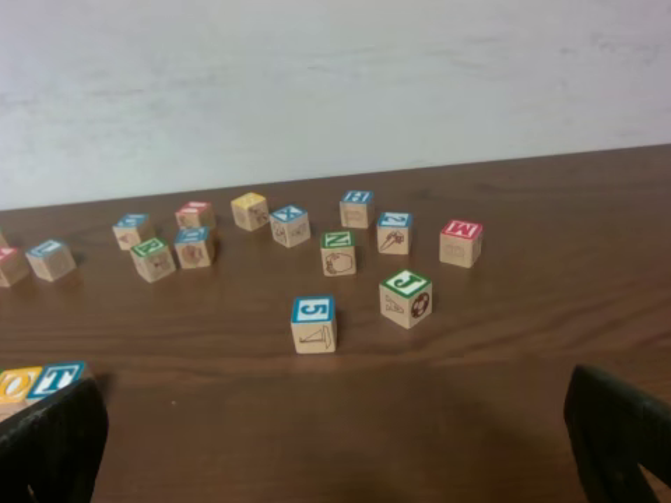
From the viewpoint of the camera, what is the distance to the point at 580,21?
525mm

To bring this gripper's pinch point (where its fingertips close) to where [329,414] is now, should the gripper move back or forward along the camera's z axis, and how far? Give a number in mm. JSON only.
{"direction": "forward", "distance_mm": 196}

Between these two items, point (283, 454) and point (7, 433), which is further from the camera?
point (283, 454)

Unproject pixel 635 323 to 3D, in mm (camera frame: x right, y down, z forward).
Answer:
(217, 52, 331)

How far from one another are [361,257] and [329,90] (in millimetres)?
240

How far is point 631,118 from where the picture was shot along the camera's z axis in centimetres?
58.4

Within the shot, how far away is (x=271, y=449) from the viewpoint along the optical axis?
0.897 ft

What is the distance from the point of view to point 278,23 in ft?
1.702

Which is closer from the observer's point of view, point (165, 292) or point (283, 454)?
point (283, 454)

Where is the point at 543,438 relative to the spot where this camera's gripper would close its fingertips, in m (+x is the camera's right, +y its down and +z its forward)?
(0.121, 0.073, 0.167)

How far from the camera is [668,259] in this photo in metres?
0.391

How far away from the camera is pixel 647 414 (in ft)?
0.241

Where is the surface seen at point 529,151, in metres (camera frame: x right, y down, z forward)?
(0.256, -0.133, 0.605)

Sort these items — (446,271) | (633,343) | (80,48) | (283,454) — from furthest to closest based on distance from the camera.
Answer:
(80,48) > (446,271) > (633,343) > (283,454)

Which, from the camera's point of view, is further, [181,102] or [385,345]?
[181,102]

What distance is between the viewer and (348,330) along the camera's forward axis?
14.03 inches

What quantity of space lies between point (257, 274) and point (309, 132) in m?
0.237

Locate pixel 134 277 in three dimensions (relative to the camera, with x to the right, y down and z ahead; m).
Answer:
(-0.202, 0.026, 0.452)

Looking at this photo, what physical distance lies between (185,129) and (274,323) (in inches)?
13.19

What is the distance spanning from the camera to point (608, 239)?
42.7cm

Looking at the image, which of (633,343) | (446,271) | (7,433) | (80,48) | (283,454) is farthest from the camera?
(80,48)

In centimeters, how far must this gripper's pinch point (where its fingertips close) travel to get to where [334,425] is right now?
20.3

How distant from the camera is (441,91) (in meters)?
0.563

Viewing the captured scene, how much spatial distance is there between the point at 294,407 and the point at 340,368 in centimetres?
4.4

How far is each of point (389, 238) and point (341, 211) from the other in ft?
0.245

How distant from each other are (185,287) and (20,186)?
375mm

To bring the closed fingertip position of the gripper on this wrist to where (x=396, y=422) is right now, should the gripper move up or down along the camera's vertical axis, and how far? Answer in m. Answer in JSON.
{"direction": "down", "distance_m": 0.071}
